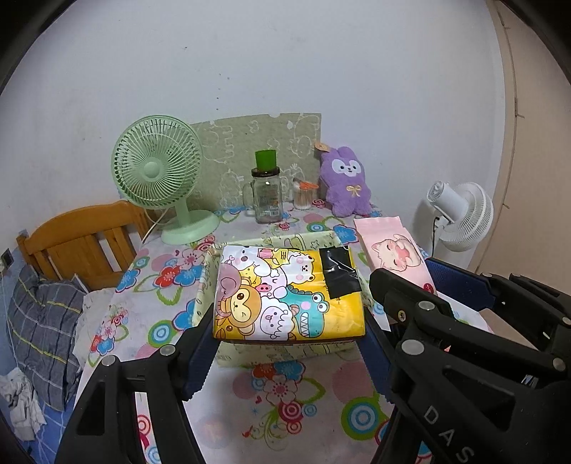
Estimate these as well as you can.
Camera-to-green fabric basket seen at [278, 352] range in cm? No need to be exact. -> Estimated at 24 centimetres.
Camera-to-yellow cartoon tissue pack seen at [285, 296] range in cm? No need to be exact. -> Estimated at 10 centimetres.
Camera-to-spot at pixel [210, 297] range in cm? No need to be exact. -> Estimated at 25 centimetres.
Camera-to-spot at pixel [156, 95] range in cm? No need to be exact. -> Estimated at 43 centimetres.
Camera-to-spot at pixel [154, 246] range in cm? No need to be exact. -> Estimated at 51 centimetres.
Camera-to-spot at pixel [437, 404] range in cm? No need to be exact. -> Estimated at 3 centimetres.
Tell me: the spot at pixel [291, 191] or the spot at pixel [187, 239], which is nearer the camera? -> It's the spot at pixel [187, 239].
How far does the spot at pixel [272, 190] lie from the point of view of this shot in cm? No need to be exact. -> It's roughly 53 centimetres from the lens.
